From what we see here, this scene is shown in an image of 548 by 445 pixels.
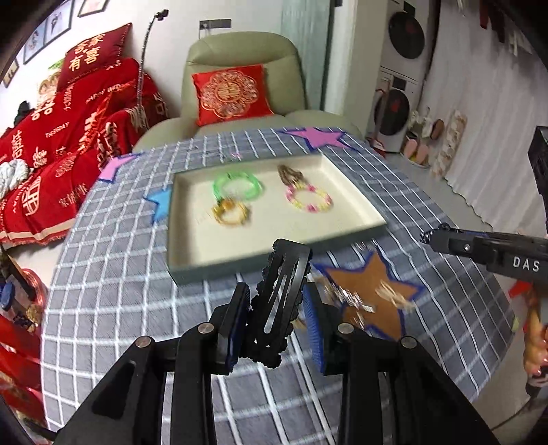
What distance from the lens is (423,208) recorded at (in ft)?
1.18

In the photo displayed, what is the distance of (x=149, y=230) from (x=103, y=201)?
182 millimetres

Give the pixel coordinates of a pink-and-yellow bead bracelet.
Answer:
(310, 198)

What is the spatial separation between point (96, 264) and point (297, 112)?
120.0 cm

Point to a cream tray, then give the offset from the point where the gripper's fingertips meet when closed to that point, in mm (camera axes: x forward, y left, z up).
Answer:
(356, 202), offset (203, -134, 88)

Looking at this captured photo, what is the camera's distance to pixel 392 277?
24.4 centimetres

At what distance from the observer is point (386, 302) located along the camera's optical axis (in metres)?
0.22

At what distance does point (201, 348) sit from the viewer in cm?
6.3

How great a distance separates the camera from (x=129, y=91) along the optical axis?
2.436 ft

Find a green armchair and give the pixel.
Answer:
(239, 51)

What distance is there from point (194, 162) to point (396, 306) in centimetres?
45.9

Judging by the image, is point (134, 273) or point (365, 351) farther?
point (134, 273)

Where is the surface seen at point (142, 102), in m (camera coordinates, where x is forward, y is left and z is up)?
(0.908, 0.819, 0.803)

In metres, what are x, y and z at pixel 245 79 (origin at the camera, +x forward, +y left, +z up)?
(0.926, 0.173, 0.855)

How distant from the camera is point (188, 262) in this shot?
0.798 ft

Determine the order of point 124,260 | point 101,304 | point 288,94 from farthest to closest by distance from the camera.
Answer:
point 288,94 → point 124,260 → point 101,304

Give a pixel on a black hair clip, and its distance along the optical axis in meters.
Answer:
(282, 294), 0.121 meters

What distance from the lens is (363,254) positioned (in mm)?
270

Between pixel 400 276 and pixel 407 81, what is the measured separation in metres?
2.08

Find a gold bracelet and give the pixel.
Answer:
(231,212)

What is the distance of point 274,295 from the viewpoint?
121 millimetres

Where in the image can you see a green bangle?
(237, 185)

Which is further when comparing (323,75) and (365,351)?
(323,75)
